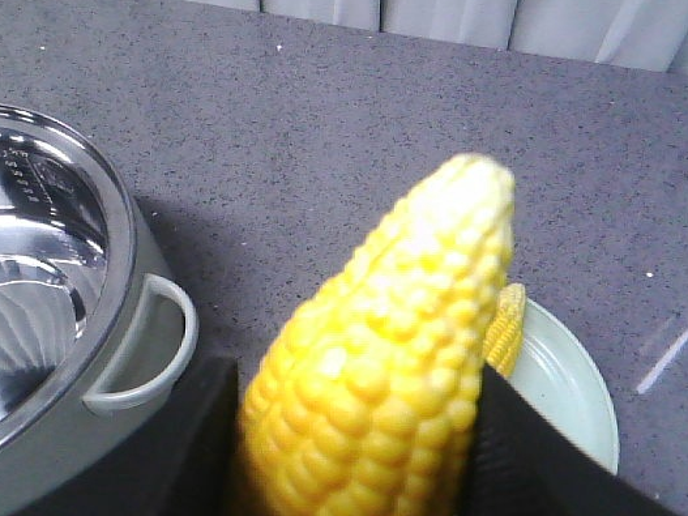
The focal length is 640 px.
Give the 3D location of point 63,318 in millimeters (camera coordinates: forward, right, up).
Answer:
(435, -186, -40)

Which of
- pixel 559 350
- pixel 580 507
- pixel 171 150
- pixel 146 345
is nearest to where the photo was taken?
pixel 580 507

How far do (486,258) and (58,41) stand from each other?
0.641 m

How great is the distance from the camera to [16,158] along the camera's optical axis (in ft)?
1.317

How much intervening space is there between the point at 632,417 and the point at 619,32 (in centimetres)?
36.0

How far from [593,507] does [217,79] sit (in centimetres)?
58.4

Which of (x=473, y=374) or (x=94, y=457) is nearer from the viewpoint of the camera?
(x=473, y=374)

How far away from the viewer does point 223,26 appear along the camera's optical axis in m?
0.647

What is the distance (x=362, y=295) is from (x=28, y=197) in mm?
390

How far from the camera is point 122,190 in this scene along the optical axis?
14.23 inches

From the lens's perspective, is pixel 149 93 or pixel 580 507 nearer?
pixel 580 507

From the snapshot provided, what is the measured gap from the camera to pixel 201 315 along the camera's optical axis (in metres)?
0.468

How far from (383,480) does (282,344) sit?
0.028 metres

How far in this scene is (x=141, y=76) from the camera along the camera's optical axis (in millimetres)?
606

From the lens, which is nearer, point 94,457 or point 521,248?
point 94,457

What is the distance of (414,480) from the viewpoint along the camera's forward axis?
0.096m

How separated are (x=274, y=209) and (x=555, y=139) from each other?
0.832 feet

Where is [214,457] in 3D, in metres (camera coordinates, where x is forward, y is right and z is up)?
(0.083, -0.016, -0.025)

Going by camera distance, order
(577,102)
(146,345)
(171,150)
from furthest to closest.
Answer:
1. (577,102)
2. (171,150)
3. (146,345)

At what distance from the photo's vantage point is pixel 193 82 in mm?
601

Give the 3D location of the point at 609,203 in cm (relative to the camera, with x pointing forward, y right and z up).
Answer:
(52.6, 21.5, 4.5)

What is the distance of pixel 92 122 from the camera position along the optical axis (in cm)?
57.2

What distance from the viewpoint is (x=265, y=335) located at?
45.8cm
